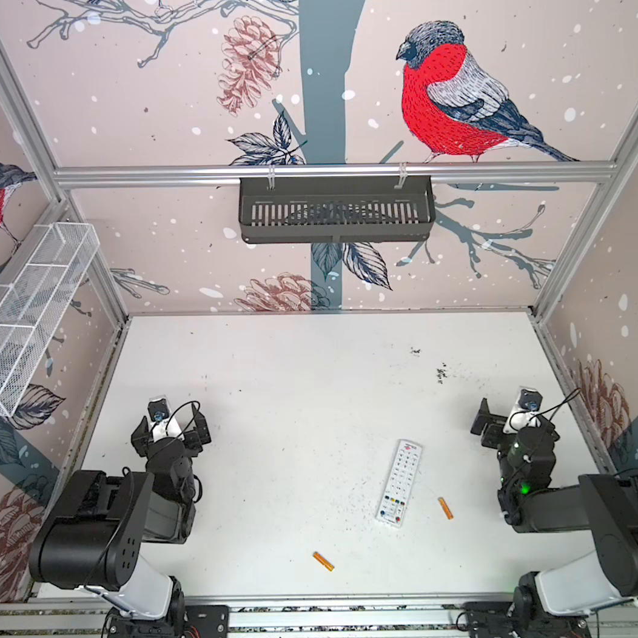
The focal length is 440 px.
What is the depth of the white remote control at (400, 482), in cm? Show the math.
Physical span ≈ 17.7 cm
Edges: (390, 523), (409, 441)
Apparent span = √((409 − 390)² + (523 − 441)²) = 84 px
Depth = focal length × physical span / apparent span = 440 × 17.7 / 84 = 92.7 cm
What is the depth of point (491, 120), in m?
0.908
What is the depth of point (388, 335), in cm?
121.9
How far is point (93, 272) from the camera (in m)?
1.165
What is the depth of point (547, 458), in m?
0.687
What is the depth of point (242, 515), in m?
0.887
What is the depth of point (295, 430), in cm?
101.5
